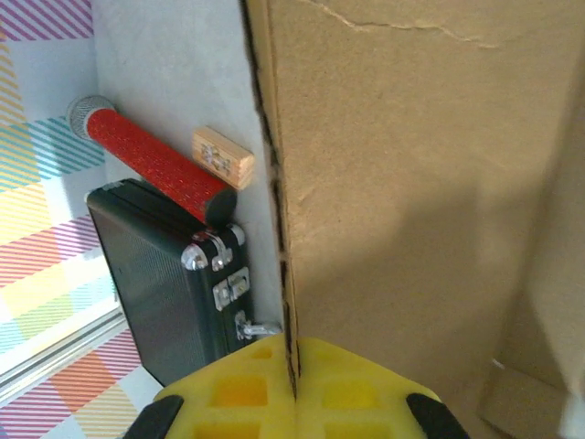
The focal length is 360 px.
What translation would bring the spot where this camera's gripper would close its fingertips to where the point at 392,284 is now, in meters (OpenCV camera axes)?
(0.042, -0.008, 0.057)

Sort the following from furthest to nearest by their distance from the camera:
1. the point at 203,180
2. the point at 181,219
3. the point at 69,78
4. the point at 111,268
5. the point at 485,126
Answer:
1. the point at 111,268
2. the point at 69,78
3. the point at 181,219
4. the point at 203,180
5. the point at 485,126

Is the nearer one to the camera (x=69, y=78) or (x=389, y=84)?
(x=389, y=84)

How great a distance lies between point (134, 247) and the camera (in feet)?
1.160

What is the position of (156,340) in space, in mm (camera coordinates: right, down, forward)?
(-160, 145, 434)

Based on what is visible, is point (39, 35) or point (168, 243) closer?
point (168, 243)

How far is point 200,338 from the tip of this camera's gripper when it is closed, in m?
0.272

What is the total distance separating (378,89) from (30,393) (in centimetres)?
83.3

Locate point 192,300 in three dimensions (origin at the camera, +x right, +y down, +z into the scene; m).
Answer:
(-0.084, 0.070, 0.315)

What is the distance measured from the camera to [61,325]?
0.679m

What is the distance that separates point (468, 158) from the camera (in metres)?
0.146

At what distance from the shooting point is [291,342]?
76mm

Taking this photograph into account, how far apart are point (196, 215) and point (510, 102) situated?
0.781 ft

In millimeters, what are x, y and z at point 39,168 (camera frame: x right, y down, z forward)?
(-304, -64, 435)

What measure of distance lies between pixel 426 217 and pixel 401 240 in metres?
0.014

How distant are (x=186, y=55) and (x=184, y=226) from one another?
0.471ft

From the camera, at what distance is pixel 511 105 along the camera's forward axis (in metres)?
0.145

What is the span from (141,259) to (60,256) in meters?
0.293

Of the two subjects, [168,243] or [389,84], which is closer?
[389,84]

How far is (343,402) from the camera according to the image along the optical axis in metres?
0.067

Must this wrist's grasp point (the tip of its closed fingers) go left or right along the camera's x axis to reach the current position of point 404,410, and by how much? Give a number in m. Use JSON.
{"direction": "right", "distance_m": 0.018}

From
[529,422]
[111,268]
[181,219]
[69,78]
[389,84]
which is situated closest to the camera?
[389,84]

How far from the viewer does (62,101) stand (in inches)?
15.76

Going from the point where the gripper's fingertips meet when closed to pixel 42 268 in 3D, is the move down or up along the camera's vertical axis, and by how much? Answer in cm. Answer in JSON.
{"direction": "down", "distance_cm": 3.8}

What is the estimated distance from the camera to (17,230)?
0.472 meters

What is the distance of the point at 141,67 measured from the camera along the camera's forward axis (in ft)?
1.115

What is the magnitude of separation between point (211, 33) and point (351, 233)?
0.685ft
